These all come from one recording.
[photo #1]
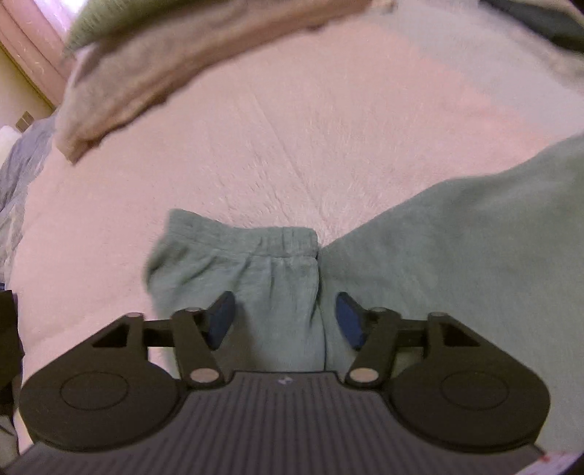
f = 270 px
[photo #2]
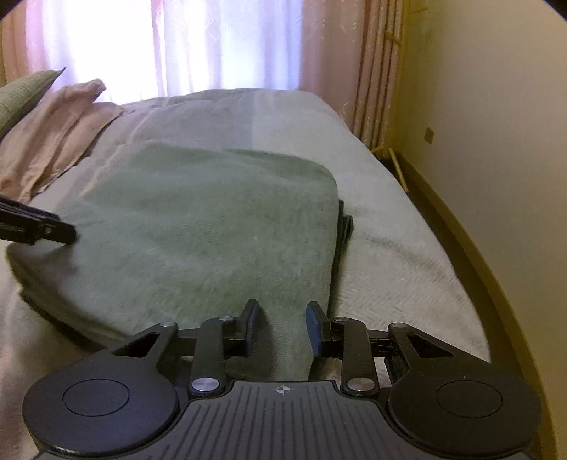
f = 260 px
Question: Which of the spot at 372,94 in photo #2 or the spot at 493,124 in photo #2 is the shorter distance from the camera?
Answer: the spot at 493,124 in photo #2

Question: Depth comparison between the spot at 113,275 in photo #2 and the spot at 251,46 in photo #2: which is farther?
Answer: the spot at 251,46 in photo #2

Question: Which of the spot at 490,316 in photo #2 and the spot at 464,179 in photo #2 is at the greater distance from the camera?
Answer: the spot at 464,179 in photo #2

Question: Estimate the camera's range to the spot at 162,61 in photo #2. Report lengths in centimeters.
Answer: 114.8 cm

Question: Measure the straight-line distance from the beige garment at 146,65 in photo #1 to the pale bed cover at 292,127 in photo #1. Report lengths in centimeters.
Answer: 31.5 cm

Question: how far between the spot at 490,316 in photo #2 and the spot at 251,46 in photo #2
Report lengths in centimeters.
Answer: 179.5 cm

